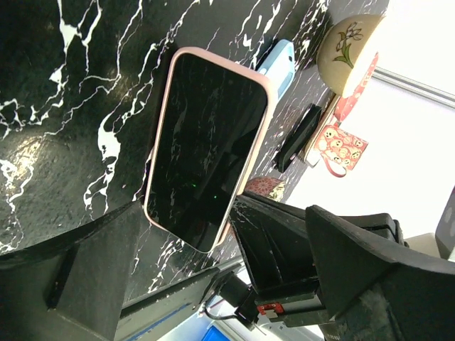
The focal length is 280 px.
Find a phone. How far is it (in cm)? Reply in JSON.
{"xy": [218, 106], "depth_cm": 17.8}
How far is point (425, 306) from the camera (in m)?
0.061
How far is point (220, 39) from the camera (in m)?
0.215
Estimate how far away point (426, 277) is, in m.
0.060
